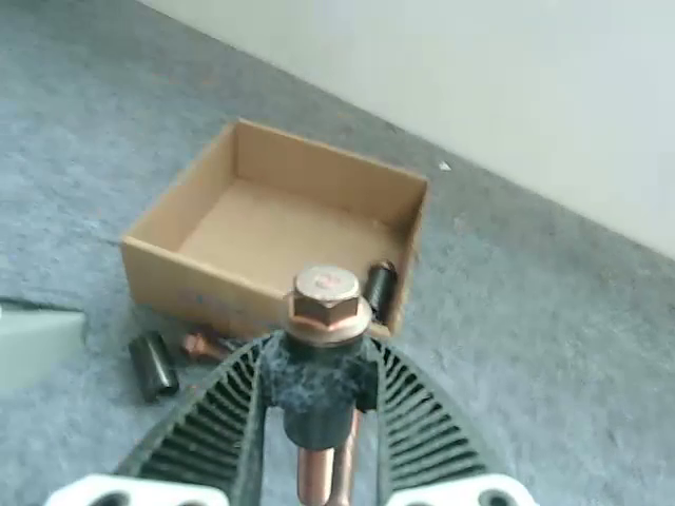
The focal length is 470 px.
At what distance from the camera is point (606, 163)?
1.375 feet

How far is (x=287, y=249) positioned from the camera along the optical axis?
0.348 metres

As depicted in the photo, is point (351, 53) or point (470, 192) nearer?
point (470, 192)

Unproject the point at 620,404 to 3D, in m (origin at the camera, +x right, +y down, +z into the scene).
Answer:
(0.173, 0.096, 0.304)

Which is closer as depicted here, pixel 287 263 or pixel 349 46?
pixel 287 263

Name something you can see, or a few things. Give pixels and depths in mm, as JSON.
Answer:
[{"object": "black sleeve", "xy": [314, 396], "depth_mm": 105}, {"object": "cardboard box", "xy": [211, 279], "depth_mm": 254}]

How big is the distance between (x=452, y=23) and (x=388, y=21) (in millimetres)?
65

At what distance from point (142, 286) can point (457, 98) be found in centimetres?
33.5

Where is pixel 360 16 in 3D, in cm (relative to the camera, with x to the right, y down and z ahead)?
(1.0, -23.4, 47.0)

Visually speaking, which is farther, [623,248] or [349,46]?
[349,46]

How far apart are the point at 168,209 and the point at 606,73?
352mm

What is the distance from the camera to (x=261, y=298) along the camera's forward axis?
25.2 centimetres

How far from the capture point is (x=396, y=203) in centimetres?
37.1

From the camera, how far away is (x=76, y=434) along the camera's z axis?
23.5 centimetres

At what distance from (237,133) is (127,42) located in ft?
0.921

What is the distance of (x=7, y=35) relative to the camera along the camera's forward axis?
1.650ft

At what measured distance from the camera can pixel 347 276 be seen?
0.110 metres

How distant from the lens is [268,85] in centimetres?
52.5
